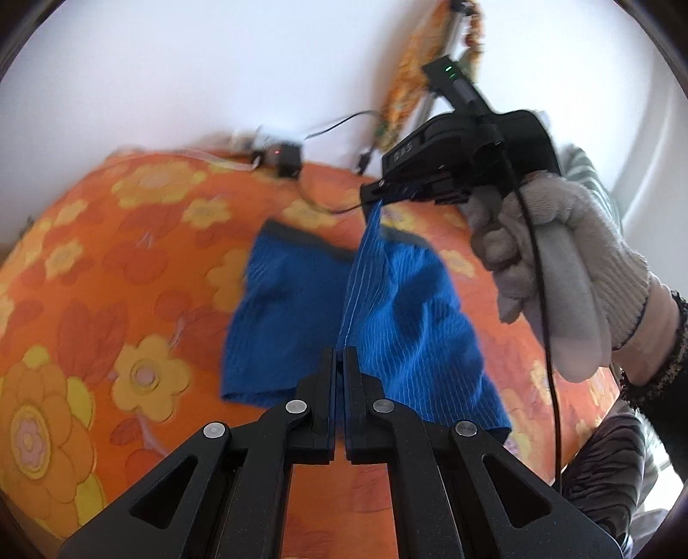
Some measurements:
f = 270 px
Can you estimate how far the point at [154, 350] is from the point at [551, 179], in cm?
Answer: 28.6
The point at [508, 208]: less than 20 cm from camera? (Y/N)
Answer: Y
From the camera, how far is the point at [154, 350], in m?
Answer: 0.163
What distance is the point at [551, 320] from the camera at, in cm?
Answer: 11.2
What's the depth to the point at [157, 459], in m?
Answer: 0.109
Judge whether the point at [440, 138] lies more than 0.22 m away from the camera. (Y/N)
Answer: N
